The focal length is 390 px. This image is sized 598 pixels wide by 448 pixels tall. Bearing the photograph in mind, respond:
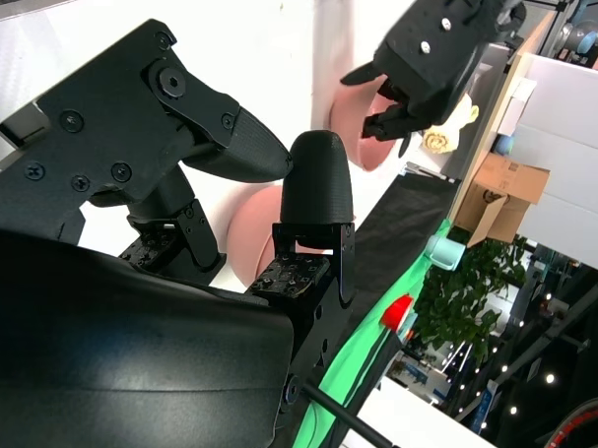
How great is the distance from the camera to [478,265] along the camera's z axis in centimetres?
379.4

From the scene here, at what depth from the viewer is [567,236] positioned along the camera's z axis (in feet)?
7.039

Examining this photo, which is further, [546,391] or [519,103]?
[546,391]

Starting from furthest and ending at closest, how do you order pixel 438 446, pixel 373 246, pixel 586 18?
pixel 438 446, pixel 586 18, pixel 373 246

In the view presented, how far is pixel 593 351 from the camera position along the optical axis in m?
4.726

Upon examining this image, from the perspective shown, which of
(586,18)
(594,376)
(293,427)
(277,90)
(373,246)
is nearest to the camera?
(277,90)

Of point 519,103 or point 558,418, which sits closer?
point 519,103

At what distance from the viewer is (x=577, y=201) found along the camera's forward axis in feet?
6.426

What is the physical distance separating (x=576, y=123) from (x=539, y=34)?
45.9 cm

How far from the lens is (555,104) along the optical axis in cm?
167.9

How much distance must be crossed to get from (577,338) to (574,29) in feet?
15.945

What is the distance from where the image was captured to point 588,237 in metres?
2.082

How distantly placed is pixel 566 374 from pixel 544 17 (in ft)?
16.706

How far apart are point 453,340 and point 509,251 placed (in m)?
1.043

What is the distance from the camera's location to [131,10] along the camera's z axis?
0.208 m

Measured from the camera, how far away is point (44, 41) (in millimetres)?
180

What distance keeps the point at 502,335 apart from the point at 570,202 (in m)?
3.839

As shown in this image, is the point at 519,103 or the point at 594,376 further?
the point at 594,376

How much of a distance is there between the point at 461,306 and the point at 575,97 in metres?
2.547

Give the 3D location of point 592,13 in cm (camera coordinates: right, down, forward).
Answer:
(116.1, -83.5, 152.3)

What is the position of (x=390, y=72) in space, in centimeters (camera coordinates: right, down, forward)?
(6.8, -11.2, 28.8)

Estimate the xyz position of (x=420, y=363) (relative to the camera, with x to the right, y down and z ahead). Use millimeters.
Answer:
(1527, 1763, 4842)

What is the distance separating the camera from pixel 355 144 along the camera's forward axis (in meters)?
0.418
